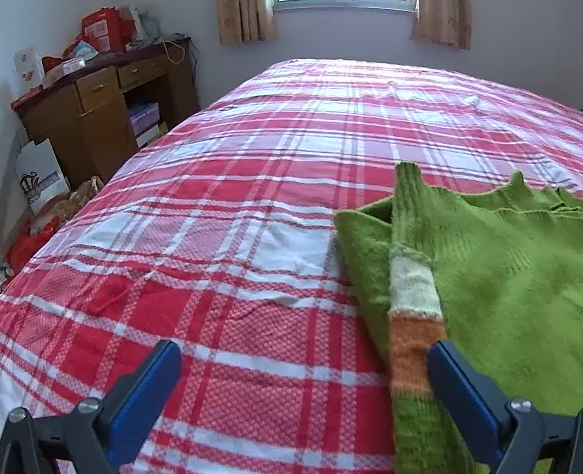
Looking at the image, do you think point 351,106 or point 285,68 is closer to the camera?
point 351,106

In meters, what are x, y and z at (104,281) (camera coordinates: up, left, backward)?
(-0.028, 0.126, -0.169)

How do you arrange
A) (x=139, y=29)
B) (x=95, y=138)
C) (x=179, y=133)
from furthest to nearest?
(x=139, y=29), (x=95, y=138), (x=179, y=133)

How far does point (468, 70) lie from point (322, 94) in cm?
163.9

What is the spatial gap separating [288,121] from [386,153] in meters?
0.153

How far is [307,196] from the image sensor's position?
0.762 feet

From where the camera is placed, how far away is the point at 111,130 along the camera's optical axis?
1163mm

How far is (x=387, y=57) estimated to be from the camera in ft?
5.095

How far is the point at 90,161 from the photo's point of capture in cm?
110.9

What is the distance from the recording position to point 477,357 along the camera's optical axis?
0.109 metres

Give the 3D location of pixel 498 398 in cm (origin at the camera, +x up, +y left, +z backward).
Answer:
(-4.6, -6.1, -6.1)

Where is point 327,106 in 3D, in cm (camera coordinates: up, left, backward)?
(21.2, -5.6, -44.5)

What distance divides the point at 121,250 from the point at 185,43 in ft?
6.596

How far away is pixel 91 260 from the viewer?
18.6cm

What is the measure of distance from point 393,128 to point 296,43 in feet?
5.496

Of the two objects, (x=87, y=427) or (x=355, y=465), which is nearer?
(x=87, y=427)

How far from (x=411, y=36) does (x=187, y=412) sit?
6.665 ft

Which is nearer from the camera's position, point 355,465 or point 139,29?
point 355,465

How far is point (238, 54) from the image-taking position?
170.1cm

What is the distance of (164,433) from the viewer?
0.101 meters

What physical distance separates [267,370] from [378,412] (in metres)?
0.054

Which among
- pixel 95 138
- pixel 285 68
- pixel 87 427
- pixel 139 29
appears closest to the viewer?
pixel 87 427

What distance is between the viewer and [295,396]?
0.379ft
